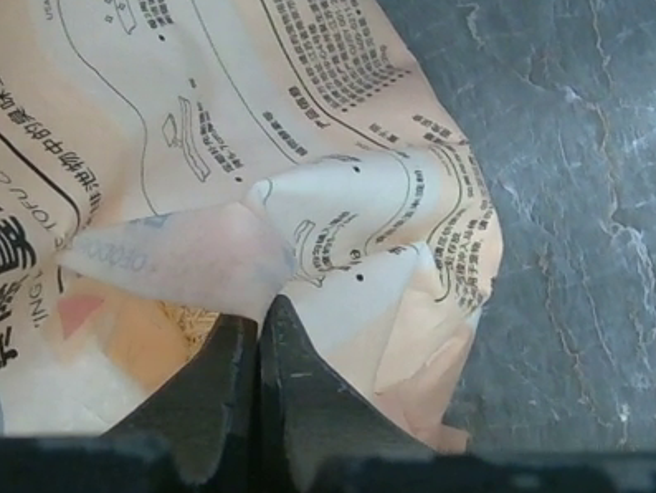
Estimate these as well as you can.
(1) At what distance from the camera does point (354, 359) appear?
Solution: 173 millimeters.
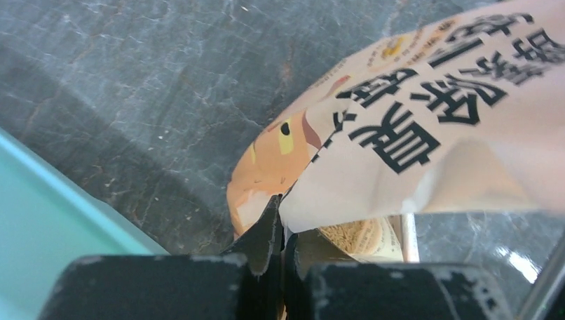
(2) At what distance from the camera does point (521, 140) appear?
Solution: 88 millimeters.
